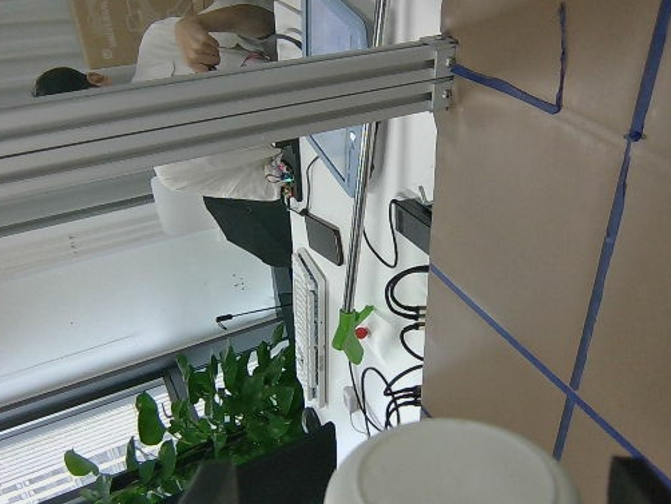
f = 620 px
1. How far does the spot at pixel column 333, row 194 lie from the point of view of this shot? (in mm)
1132mm
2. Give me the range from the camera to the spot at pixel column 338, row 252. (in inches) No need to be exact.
46in
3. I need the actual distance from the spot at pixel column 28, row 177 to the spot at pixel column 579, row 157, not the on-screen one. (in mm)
406mm
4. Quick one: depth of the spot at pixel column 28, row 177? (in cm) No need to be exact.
46cm
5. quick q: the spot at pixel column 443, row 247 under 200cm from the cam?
yep
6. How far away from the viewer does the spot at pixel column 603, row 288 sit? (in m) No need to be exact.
0.48m
